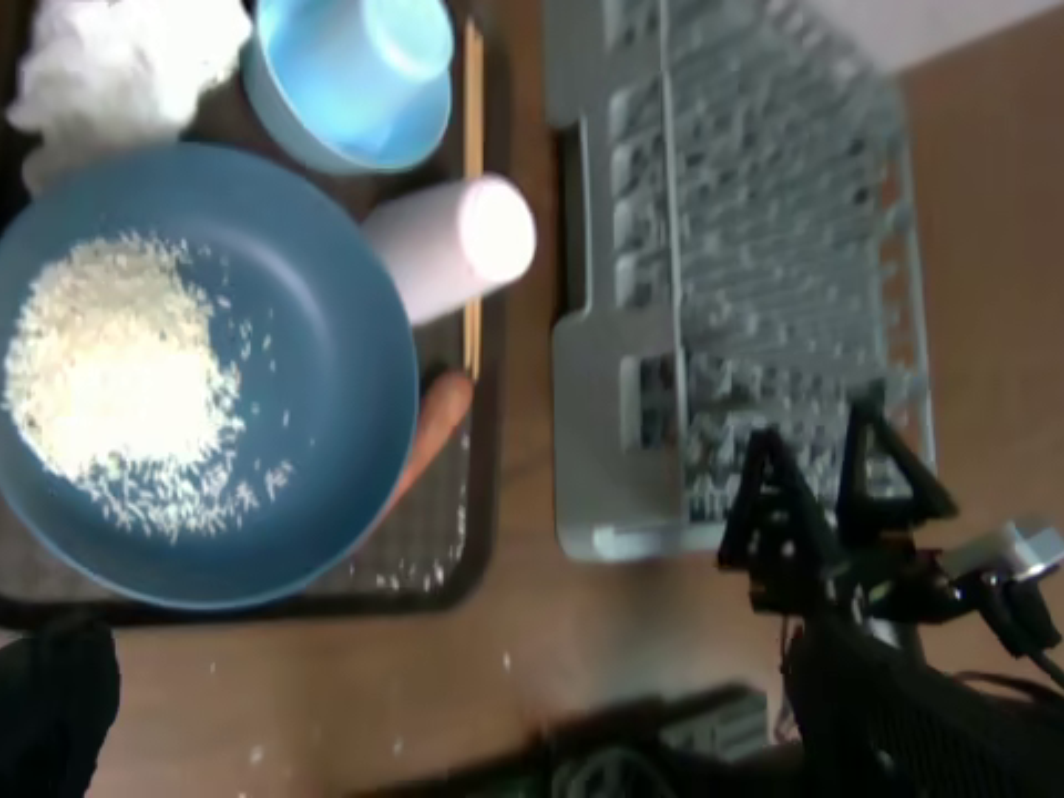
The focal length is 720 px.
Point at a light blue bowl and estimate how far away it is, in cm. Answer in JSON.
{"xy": [400, 147], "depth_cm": 39.6}
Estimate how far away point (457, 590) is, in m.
0.435
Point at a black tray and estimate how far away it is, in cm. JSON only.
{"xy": [16, 595], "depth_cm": 29.5}
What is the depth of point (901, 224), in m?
0.808
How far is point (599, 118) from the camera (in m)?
0.508
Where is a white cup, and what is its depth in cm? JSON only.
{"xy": [451, 236], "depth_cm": 36.6}
